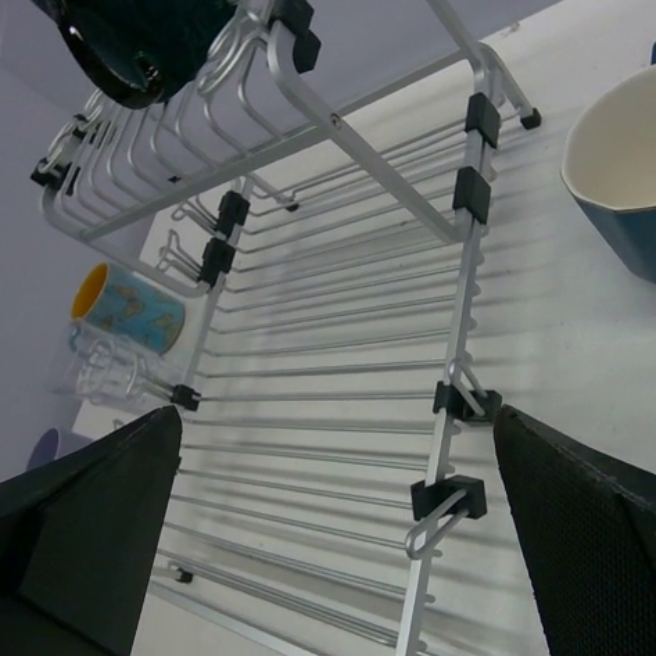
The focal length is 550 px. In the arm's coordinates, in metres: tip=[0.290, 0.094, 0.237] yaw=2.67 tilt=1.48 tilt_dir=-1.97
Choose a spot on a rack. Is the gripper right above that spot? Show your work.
Rack: at (343, 354)
Spot straight below the gripper: (612, 540)
Error right in the image ≈ -0.184 m
Error up in the image ≈ 0.187 m
Image right, in the arm's axes = (cos(yaw), sin(yaw)) = (cos(2.67), sin(2.67)) = (-0.891, 0.454)
Image up, in the arm's axes = (-sin(yaw), cos(yaw)) = (-0.454, -0.891)
Move = error right × image right + error up × image up = -0.184 × (-0.891, 0.454) + 0.187 × (-0.454, -0.891) = (0.079, -0.250) m
Target = tip + move = (0.290, 0.094) + (0.079, -0.250) = (0.369, -0.156) m
Distance to move = √(0.079² + (-0.250)²) = 0.262 m
Lined up (within 0.02 m)? 0.262 ≥ 0.02, so no
